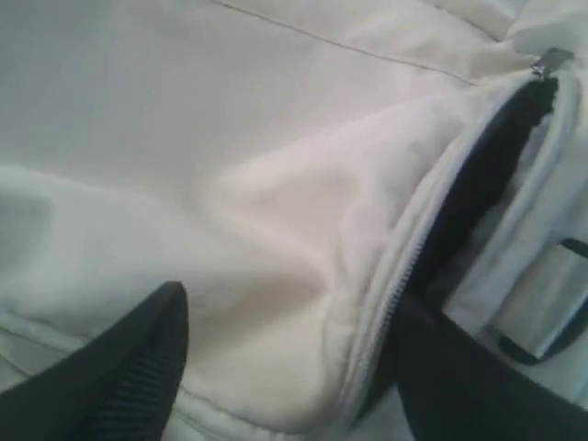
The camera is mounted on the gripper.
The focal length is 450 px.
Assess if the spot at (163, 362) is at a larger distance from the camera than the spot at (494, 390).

Yes

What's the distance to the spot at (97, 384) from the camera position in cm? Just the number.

7.1

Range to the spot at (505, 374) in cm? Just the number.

8.0

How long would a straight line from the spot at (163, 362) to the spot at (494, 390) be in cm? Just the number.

6.6

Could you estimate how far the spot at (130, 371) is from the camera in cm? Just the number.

8.0

